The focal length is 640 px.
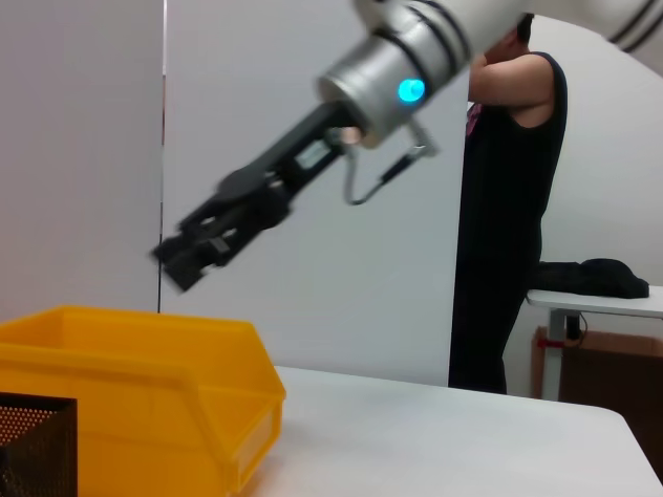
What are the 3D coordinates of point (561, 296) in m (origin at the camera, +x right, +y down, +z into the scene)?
(0.708, 0.147, 1.986)

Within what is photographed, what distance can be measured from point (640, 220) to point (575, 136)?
1.374 ft

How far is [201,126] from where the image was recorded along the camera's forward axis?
0.853 meters

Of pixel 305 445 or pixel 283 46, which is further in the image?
pixel 283 46

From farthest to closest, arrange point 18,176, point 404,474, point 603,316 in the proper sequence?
point 603,316 > point 18,176 > point 404,474

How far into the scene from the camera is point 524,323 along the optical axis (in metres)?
2.656

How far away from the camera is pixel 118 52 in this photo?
80.2cm

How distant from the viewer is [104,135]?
82.3 cm

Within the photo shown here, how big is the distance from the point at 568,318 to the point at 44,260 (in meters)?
1.841

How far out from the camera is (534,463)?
586mm

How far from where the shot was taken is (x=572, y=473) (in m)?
0.573

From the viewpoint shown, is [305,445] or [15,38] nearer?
[305,445]

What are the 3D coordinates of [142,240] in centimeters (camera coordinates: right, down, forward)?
(-25.0, -1.0, 84.3)

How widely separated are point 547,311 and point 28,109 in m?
2.258

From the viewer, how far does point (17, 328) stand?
0.518 metres

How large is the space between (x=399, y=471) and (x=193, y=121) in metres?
0.529

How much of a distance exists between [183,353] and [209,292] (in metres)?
0.317

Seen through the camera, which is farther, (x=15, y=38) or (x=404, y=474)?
(x=15, y=38)

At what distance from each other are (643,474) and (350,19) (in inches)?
23.59

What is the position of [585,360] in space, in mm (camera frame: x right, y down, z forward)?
(921, 406, 2343)

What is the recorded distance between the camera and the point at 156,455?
44.1 centimetres

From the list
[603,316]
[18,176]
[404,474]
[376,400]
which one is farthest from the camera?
[603,316]

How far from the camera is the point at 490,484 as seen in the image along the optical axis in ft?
1.773
